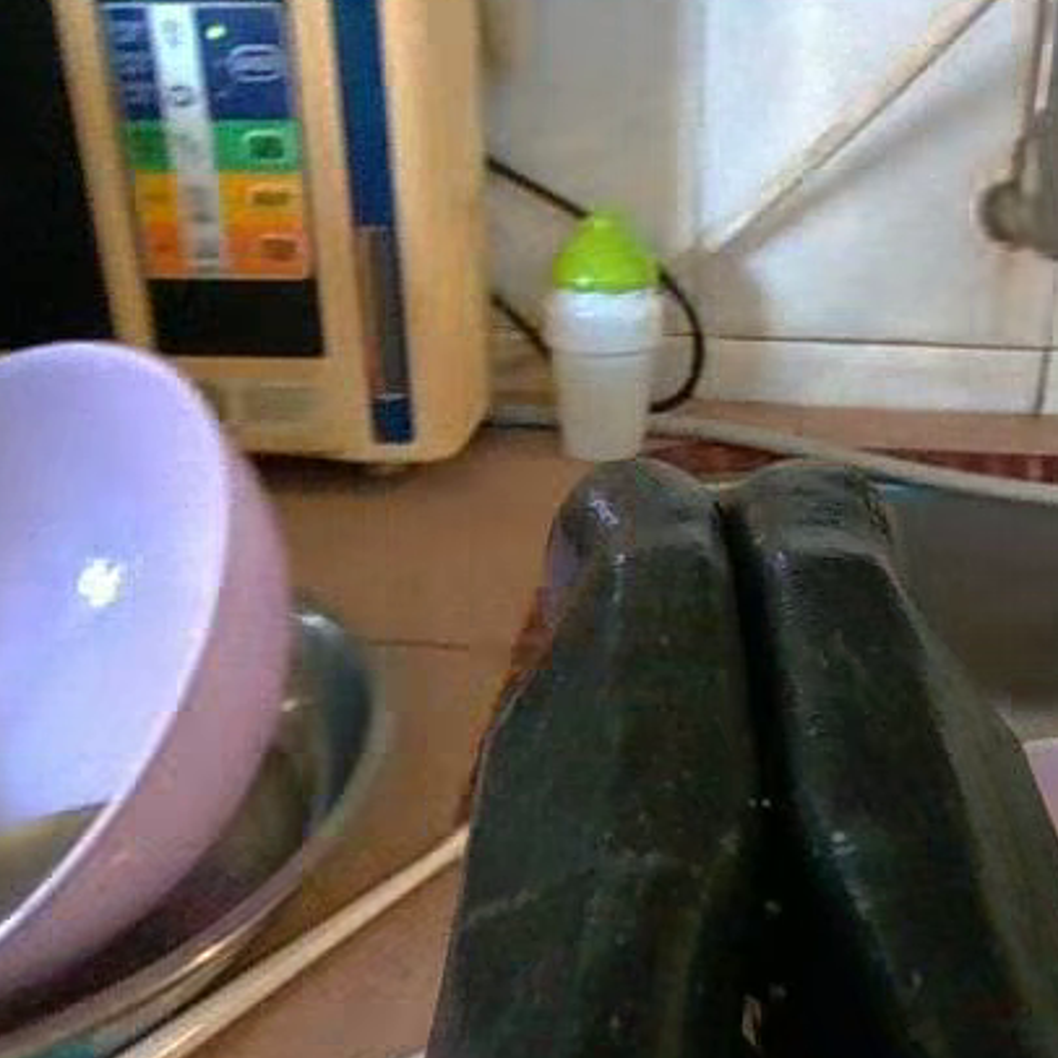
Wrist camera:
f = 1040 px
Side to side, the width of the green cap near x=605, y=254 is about forty-one millimetres.
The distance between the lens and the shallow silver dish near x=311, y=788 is two hundred forty-one millimetres.
